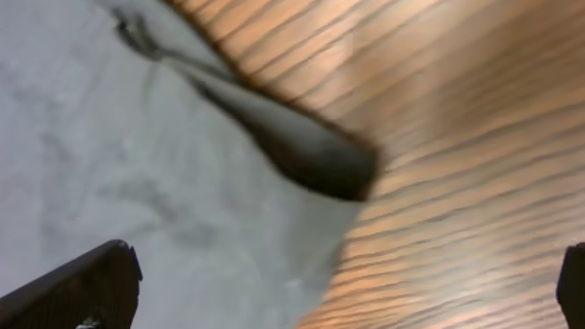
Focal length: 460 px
1. How far should the hand move laterally to line up with the shorts seen at column 72, row 116? [inches]
Left 5.9 inches
